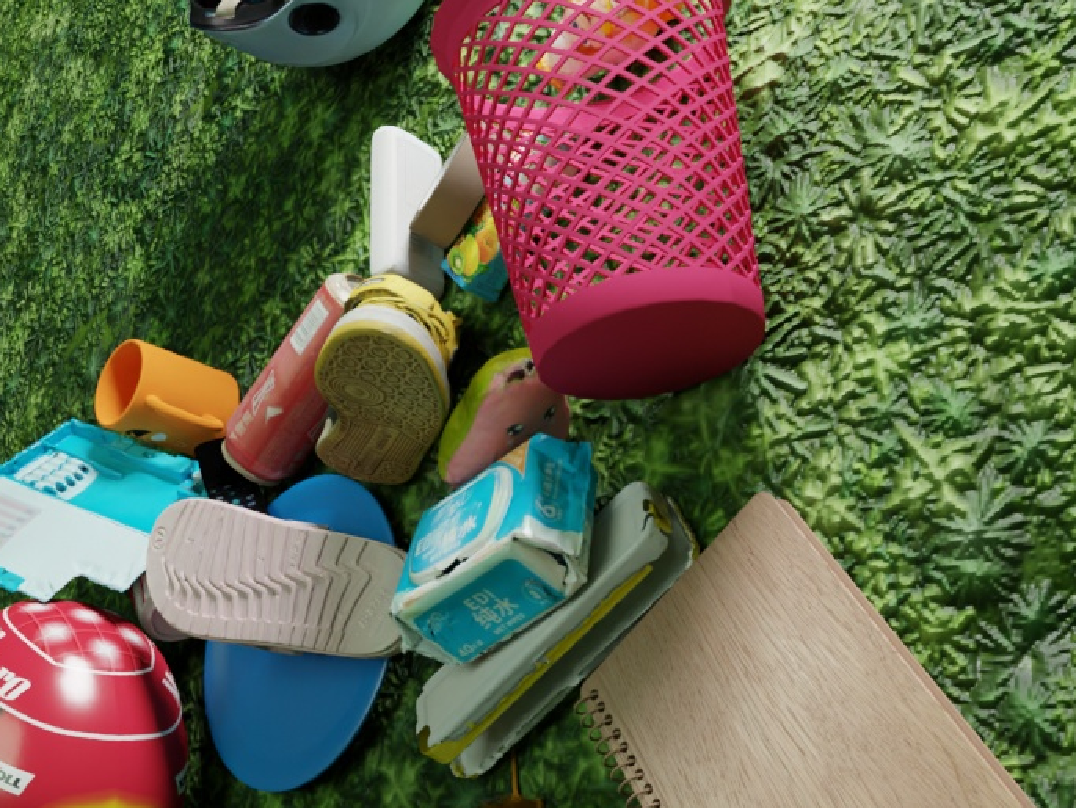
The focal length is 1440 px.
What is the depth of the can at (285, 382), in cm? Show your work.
Endpoints: (360, 278), (235, 471)
True size ≈ 17.4 cm
Apparent size = √((360 − 235)² + (471 − 278)²) = 230 px
Depth = focal length × true size ÷ apparent size = 1440 × 17.4 ÷ 230 = 108.9 cm
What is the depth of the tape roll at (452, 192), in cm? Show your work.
Endpoints: (469, 136), (415, 234)
True size ≈ 7.9 cm
Apparent size = √((469 − 415)² + (234 − 136)²) = 112 px
Depth = focal length × true size ÷ apparent size = 1440 × 7.9 ÷ 112 = 101.6 cm
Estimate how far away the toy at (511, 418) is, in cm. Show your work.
Endpoints: (437, 464), (568, 404)
True size ≈ 8.7 cm
Apparent size = √((568 − 437)² + (464 − 404)²) = 144 px
Depth = focal length × true size ÷ apparent size = 1440 × 8.7 ÷ 144 = 87.0 cm
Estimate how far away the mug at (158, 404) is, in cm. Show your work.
Endpoints: (100, 373), (227, 421)
True size ≈ 11.4 cm
Apparent size = √((227 − 100)² + (421 − 373)²) = 136 px
Depth = focal length × true size ÷ apparent size = 1440 × 11.4 ÷ 136 = 120.7 cm
